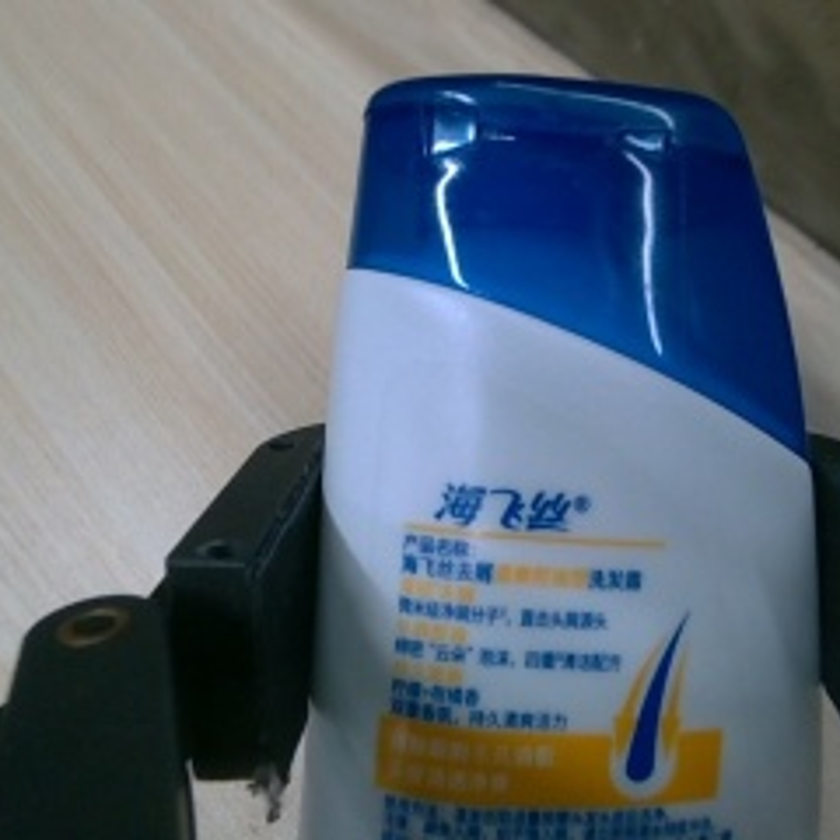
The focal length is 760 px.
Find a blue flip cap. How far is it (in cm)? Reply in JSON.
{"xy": [561, 201], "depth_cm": 7.9}
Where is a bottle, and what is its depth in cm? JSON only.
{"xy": [568, 666], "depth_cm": 7.2}
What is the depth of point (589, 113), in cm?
8.1
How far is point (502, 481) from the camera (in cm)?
7.5
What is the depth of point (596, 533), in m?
0.07
